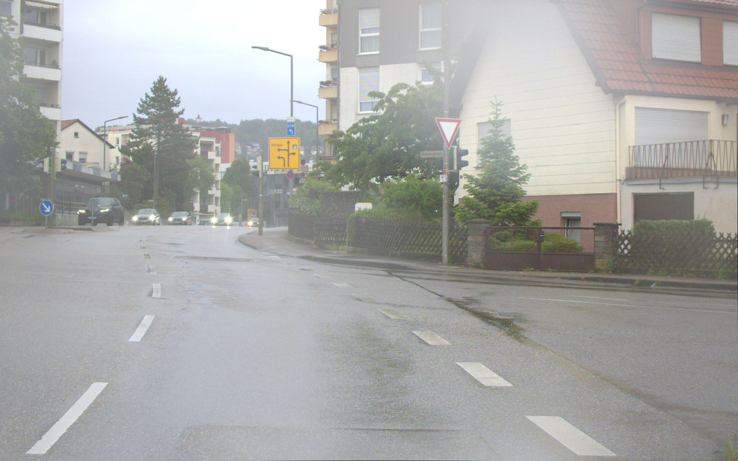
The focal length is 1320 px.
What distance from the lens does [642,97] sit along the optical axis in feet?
107

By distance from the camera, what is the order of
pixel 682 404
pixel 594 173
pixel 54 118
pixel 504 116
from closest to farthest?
pixel 682 404 < pixel 594 173 < pixel 504 116 < pixel 54 118

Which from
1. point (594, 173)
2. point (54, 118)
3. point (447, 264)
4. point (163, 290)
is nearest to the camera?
point (163, 290)

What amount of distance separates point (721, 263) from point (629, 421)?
60.5 ft

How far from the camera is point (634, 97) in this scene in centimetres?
3262

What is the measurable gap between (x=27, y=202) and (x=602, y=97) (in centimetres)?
5313

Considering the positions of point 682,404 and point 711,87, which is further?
point 711,87

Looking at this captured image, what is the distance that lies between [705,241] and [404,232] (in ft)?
29.0

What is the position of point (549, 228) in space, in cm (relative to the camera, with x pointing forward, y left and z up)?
(2998, -416, -5)

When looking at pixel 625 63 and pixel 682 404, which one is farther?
pixel 625 63

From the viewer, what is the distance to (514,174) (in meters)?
32.1

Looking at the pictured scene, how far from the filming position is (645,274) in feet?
91.9

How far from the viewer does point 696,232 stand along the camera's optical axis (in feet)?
95.6

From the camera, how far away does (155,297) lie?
1921 cm

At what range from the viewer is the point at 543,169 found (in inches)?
1405

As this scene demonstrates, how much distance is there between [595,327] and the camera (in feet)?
54.0

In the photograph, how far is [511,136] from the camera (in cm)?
3713

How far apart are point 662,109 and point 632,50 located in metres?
1.74

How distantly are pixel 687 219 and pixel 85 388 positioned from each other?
2105 centimetres

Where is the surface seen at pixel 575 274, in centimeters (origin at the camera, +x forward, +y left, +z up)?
(2778, -442, -101)

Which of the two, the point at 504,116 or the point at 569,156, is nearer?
the point at 569,156

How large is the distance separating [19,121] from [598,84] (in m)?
49.5

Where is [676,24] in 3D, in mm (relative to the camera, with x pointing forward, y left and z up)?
(33961, -7996, 5176)
